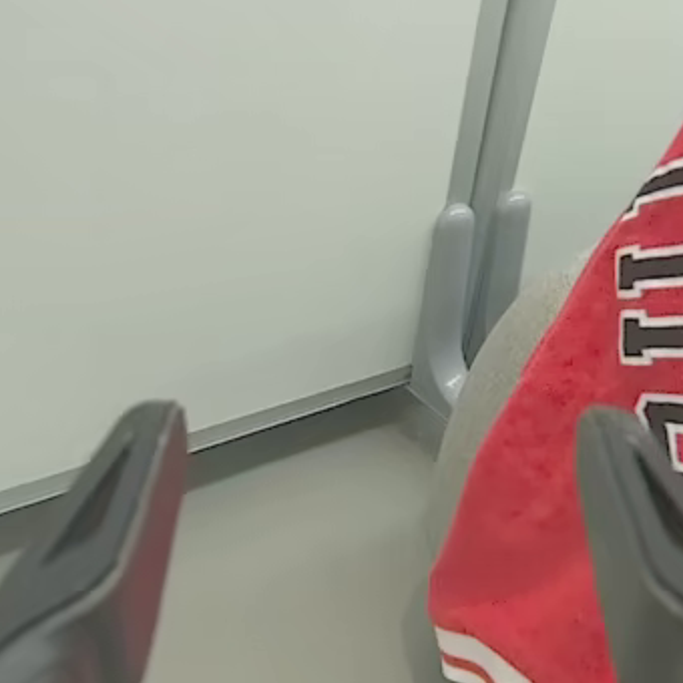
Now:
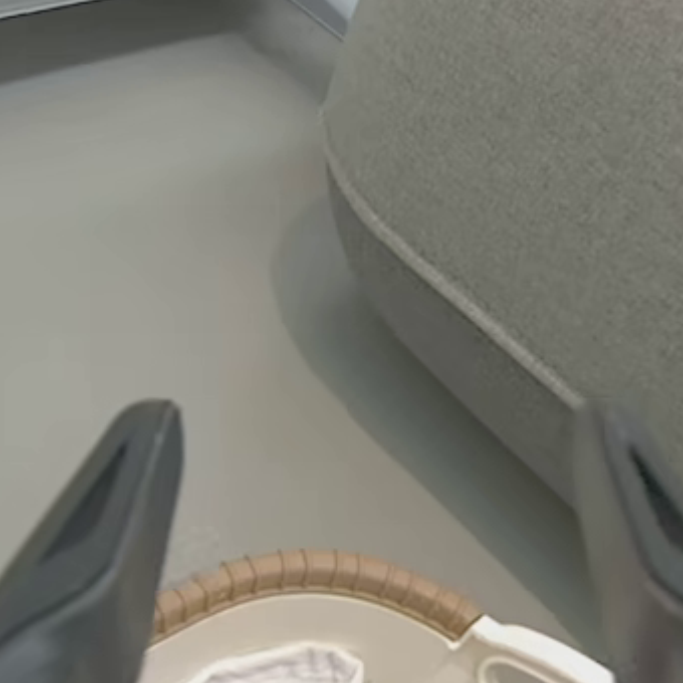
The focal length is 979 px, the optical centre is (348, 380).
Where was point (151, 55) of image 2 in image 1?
[328, 450]
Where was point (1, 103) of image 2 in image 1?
[218, 497]
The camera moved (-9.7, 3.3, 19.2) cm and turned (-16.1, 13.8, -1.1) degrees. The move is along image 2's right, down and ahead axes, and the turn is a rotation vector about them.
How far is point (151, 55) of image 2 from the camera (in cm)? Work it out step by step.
Match in image 1: (328, 450)
Lens distortion: small
Without the rotation = (328, 450) rotated by (16.1, -13.8, 1.1) degrees = (83, 165)
Shift in y = 165 - 55 = 110 px
Pixels from centre = 165 - 380 = -215 px
Depth = (focal length * move down - pixels from centre * move ahead) / shift = (979 * 3.3 - (-215) * 19.2) / 110 = (3230.7 - (-4128)) / 110 = 7358.7 / 110 = 66.9 cm
